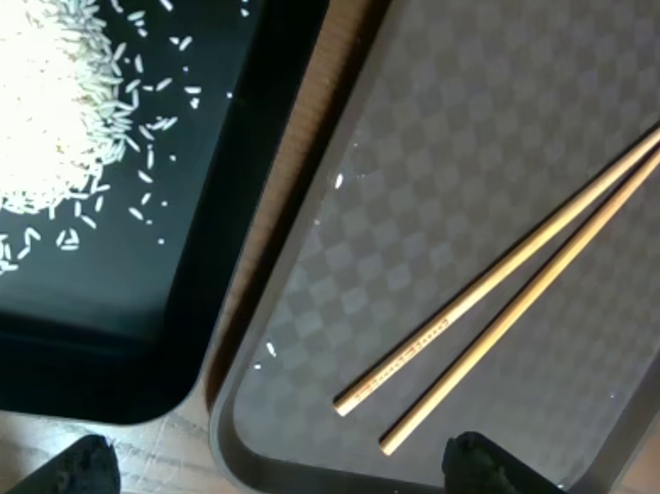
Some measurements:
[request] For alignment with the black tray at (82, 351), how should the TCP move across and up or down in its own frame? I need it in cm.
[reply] 8.1 cm left; 6.1 cm down
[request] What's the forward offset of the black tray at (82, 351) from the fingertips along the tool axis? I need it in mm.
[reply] 121 mm
